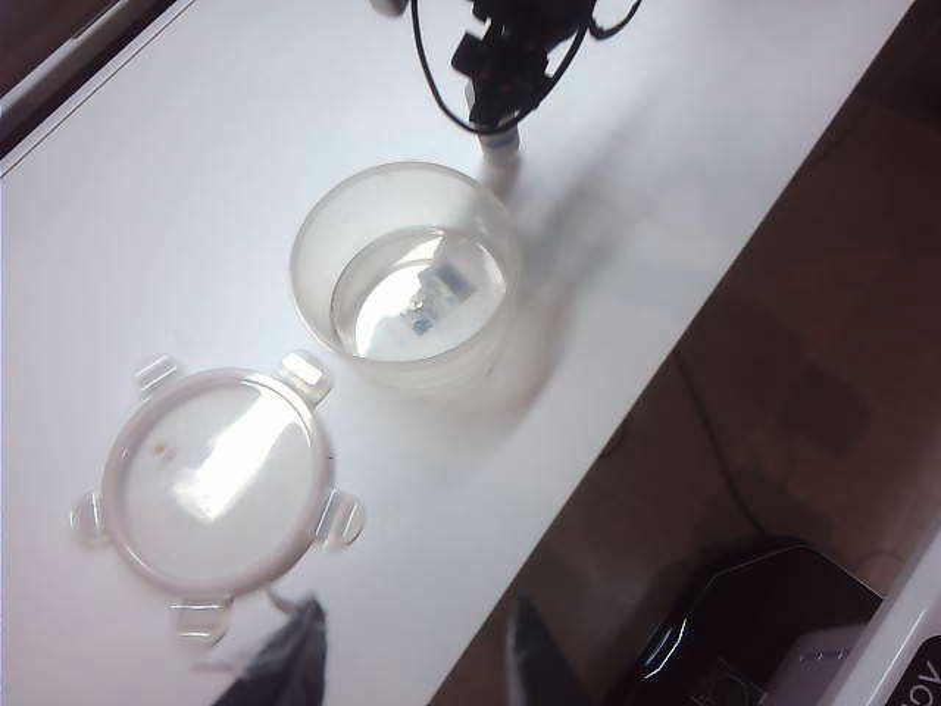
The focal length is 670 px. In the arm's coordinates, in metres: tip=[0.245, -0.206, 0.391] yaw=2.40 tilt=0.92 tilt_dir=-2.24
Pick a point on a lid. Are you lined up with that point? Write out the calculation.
Lid: pixel (216, 496)
Spot straight below the gripper: (515, 643)
Offset right in the picture ≈ -0.210 m
Offset up in the picture ≈ 0.090 m
Picture right, in the arm's axes = (cos(yaw), sin(yaw)) = (cos(2.40), sin(2.40)) = (-0.737, 0.675)
Picture up, in the arm's axes = (-sin(yaw), cos(yaw)) = (-0.675, -0.737)
Move = offset right × picture right + offset up × picture up = -0.210 × (-0.737, 0.675) + 0.090 × (-0.675, -0.737) = (0.094, -0.208) m
Target = tip + move = (0.245, -0.206) + (0.094, -0.208) = (0.339, -0.414) m
Length of the move = √(0.094² + (-0.208)²) = 0.228 m
Lined up (within 0.02 m)? 0.228 ≥ 0.02, so no
